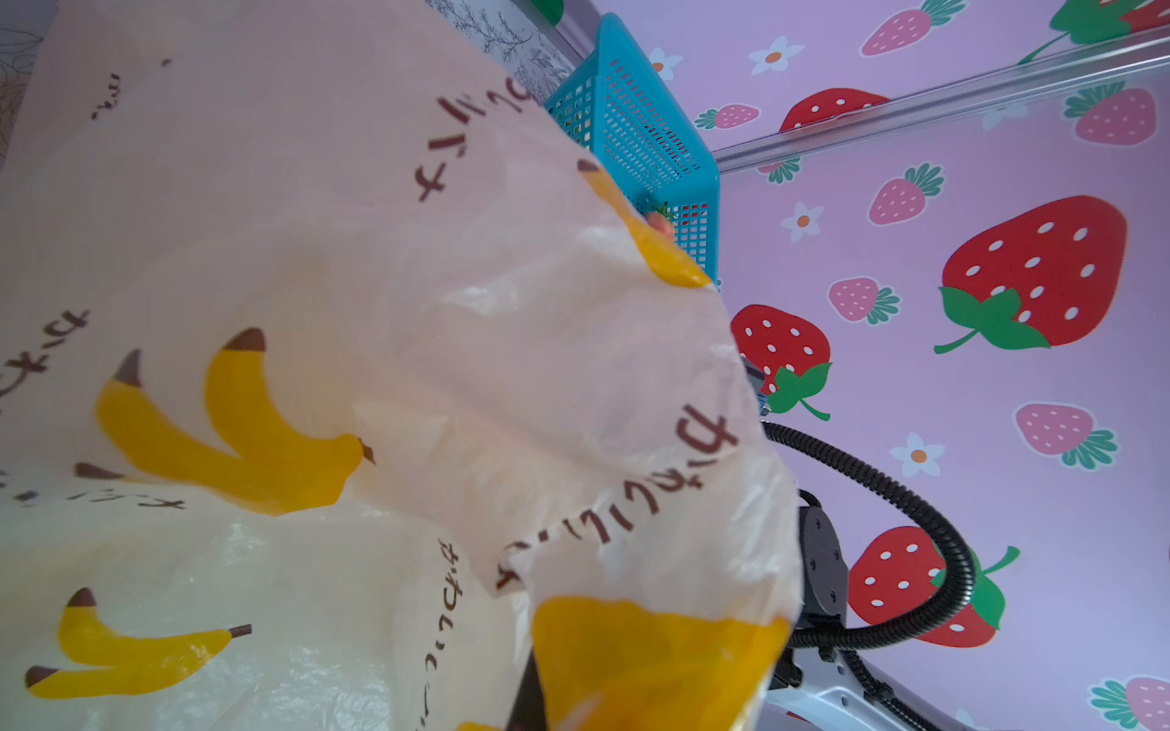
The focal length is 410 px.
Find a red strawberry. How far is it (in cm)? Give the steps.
Pixel: (1038, 270)
Edge pixels: (1026, 213), (1034, 346)
Size in pixels = √((1034 - 1026)² + (346 - 213)²) = 133 px
Real size ≈ 17.0 cm
Distance = focal length · real size / size in pixels = 410 · 17.0 / 133 = 52.4 cm
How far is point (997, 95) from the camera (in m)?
0.556
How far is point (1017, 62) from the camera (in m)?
0.533
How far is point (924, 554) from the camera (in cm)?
62.1
